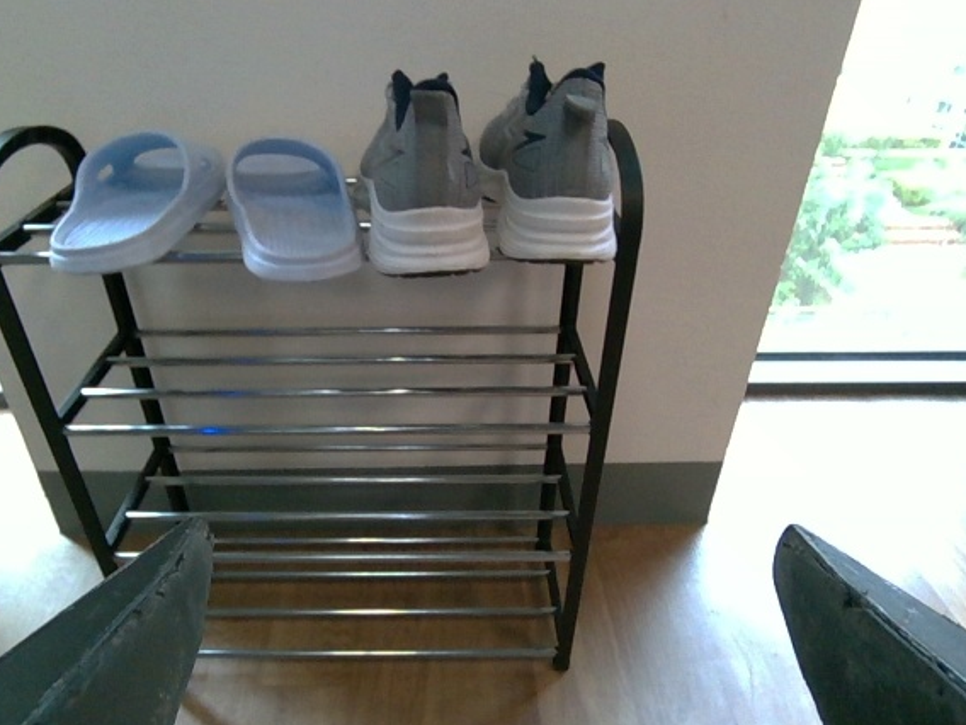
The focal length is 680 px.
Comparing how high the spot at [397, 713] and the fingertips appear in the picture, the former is lower.
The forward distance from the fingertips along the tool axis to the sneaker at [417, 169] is 0.401 metres.
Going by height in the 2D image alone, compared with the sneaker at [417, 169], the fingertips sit lower.
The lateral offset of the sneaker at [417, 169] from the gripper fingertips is 0.024 metres left.
